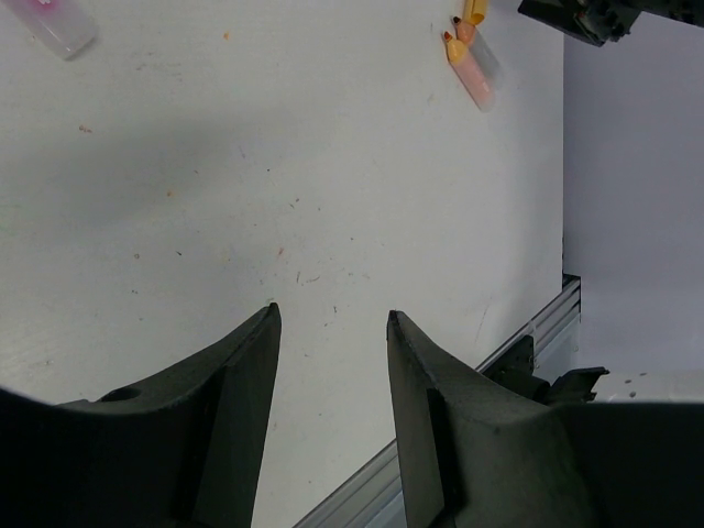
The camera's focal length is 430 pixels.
Along the camera's viewing axis, point (x=559, y=52) is 57.9 cm out.
The distance between the lens and point (x=163, y=508) is 6.6 cm.
The camera sees point (x=605, y=198) at a depth of 67.3 cm.
